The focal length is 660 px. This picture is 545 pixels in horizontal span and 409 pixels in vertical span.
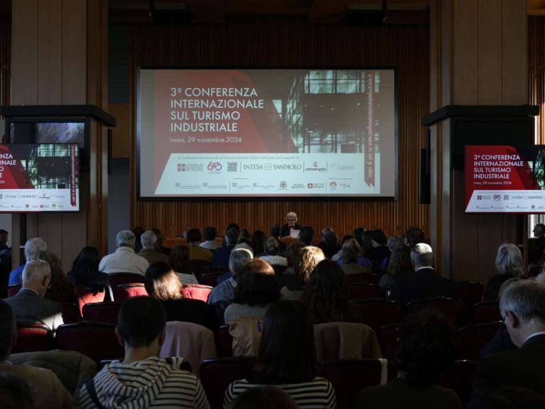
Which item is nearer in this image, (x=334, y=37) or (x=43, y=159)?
(x=43, y=159)

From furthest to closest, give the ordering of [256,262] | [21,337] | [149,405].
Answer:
[256,262] → [21,337] → [149,405]

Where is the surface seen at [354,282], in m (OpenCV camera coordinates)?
(0.71, 0.68, 5.79)

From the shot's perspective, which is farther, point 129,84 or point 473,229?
point 129,84

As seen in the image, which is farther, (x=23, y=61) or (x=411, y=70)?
(x=411, y=70)

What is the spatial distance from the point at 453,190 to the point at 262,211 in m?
7.32

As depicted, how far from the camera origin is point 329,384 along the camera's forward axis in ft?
7.67

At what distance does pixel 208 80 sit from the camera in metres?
13.5

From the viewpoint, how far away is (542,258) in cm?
565

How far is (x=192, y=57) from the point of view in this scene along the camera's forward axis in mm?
14471

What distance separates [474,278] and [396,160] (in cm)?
609

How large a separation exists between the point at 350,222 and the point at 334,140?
6.49 ft

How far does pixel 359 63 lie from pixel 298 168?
2.83 metres

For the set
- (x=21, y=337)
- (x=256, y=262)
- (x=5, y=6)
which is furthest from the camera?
(x=5, y=6)

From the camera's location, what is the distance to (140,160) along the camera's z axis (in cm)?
1350

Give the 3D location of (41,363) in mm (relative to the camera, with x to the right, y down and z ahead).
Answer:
(-891, 612, 2552)

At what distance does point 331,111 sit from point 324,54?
149 centimetres

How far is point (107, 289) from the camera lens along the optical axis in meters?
5.56

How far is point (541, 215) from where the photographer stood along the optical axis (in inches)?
567

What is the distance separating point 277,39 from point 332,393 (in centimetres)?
1286

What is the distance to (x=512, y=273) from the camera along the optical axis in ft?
16.3

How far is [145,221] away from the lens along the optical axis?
572 inches

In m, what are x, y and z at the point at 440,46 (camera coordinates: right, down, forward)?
(2.08, -1.96, 8.26)
